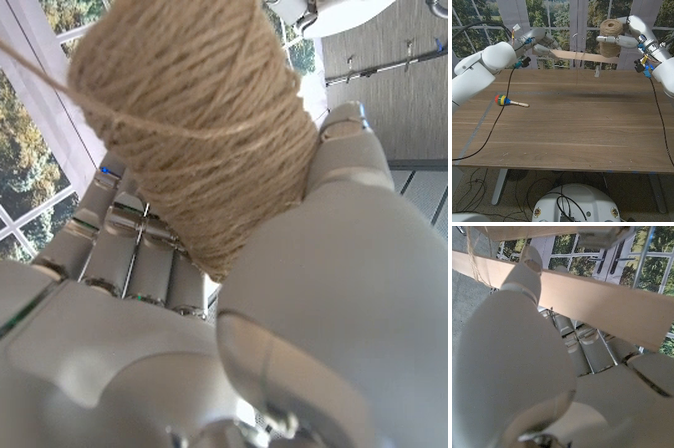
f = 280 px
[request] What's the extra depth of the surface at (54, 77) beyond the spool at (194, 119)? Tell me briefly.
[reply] 0.348m more distance.
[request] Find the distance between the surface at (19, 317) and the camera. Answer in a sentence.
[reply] It's 0.053m away.
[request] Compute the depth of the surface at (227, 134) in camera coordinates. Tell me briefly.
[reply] Approximately 0.077m.
